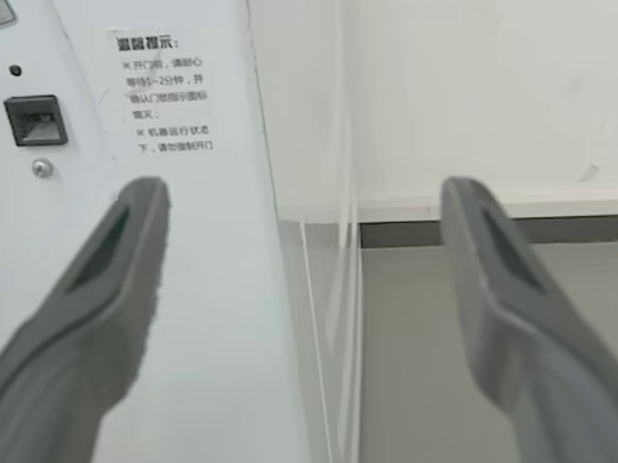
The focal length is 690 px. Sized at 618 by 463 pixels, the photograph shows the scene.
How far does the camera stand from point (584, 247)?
973 mm

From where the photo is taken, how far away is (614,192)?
937 mm

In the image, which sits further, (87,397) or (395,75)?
(395,75)

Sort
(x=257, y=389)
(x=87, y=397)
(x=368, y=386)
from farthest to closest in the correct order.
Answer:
(x=368, y=386)
(x=257, y=389)
(x=87, y=397)

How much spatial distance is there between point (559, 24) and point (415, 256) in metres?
0.368

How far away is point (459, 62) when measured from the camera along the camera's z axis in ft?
2.851

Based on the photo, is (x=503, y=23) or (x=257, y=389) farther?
(x=503, y=23)

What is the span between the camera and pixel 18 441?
0.231 ft

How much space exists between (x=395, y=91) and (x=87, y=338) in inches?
33.57

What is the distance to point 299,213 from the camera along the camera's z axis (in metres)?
0.350

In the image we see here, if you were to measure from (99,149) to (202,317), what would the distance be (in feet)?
0.287

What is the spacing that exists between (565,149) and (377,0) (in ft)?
1.039

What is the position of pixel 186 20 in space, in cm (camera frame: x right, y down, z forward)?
(-4.4, -7.5, 23.9)

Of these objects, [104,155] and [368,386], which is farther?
[368,386]

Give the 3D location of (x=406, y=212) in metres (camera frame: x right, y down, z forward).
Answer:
(0.136, -0.029, 0.985)

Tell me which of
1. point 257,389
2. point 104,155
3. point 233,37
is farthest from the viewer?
point 257,389

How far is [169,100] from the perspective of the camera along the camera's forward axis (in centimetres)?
25.7

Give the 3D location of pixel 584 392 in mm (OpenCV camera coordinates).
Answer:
(30, 18, 79)

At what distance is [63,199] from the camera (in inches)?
12.25

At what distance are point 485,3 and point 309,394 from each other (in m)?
0.623

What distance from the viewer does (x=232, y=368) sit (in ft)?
1.090

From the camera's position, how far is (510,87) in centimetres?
87.8

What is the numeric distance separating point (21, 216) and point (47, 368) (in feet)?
0.868
